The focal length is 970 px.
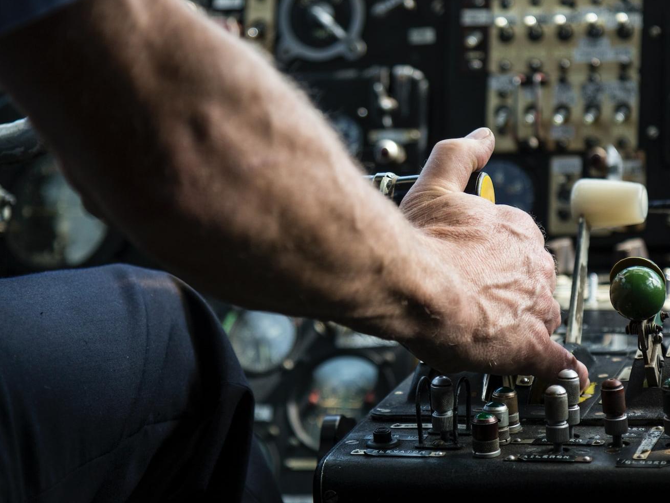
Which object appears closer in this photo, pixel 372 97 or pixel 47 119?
pixel 47 119

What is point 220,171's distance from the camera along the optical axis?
0.50 meters

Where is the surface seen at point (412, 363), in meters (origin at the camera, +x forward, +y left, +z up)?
(2.50, -0.20, -0.29)

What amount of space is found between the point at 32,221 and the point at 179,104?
9.91 ft

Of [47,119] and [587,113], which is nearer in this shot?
[47,119]

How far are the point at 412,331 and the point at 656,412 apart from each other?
268 millimetres

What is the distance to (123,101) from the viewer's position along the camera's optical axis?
0.46 meters

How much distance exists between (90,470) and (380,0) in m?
2.67

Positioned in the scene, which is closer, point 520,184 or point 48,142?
point 48,142

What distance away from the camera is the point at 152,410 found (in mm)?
794

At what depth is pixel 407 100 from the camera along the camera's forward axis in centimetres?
306

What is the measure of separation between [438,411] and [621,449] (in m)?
0.15

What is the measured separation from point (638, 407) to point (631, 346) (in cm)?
27

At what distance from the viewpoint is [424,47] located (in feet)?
10.3

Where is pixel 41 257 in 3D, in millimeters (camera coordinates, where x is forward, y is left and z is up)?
(3290, 989, -20)

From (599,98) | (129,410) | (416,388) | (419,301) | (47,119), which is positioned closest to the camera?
(47,119)

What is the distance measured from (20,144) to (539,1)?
7.65 feet

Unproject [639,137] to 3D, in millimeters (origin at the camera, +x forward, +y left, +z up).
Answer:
(2835, -895, 336)

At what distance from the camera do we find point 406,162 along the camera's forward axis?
3077 mm

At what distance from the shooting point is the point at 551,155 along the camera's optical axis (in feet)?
9.60

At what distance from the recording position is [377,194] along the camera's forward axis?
60 centimetres

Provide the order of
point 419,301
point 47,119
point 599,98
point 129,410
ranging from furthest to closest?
point 599,98 → point 129,410 → point 419,301 → point 47,119

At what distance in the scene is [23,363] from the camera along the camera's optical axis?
70 cm
